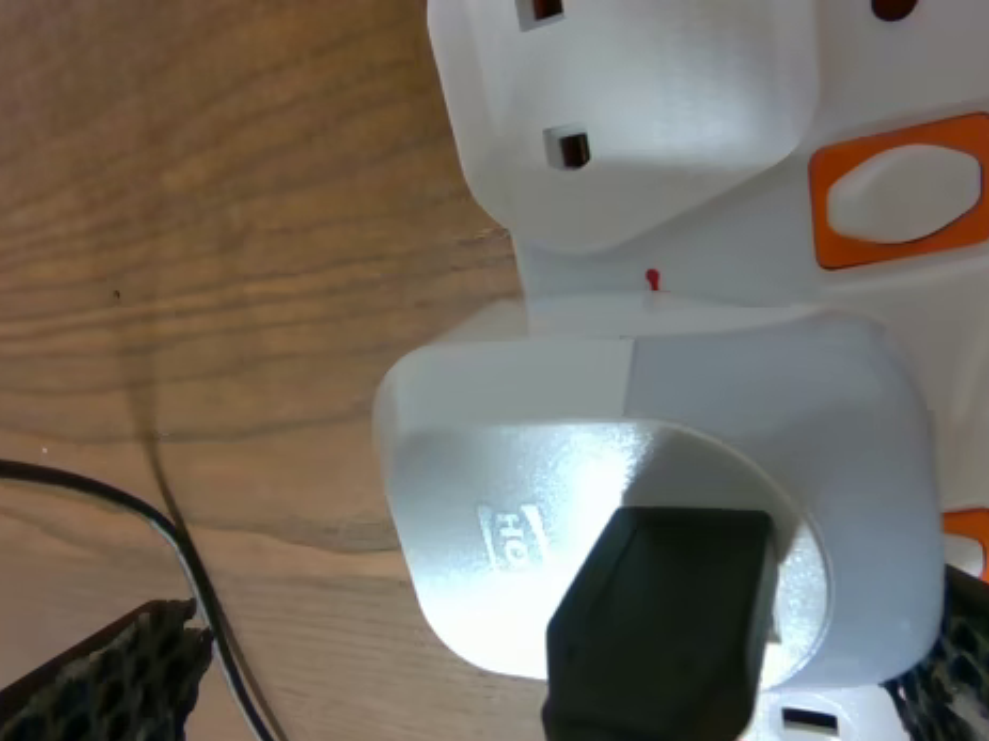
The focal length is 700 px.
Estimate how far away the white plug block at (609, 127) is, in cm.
9.3
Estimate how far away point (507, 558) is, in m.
0.086
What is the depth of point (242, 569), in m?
0.214
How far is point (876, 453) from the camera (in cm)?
6.8
